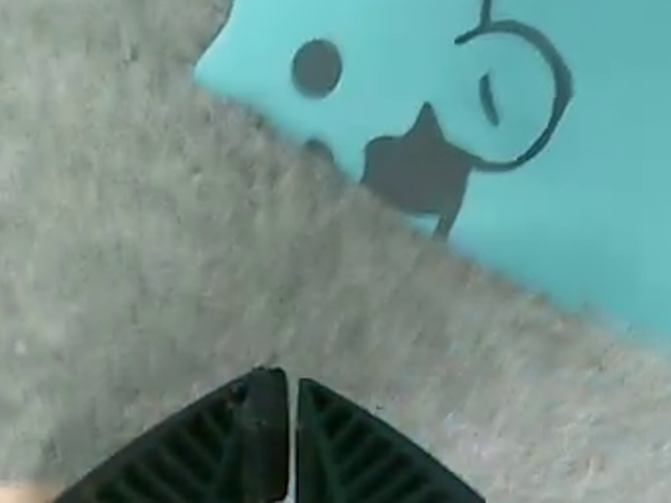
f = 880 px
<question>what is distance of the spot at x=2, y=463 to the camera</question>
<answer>That's 25 centimetres.</answer>
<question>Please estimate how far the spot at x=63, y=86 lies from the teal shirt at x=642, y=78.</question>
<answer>They're about 13 centimetres apart.</answer>
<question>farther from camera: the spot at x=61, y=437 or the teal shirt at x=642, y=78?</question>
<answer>My answer is the spot at x=61, y=437.</answer>
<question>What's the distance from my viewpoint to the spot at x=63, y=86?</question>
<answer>Depth: 21 centimetres.</answer>
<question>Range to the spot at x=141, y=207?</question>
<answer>It's about 22 centimetres away.</answer>
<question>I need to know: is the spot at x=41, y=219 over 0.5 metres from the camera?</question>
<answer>nope</answer>
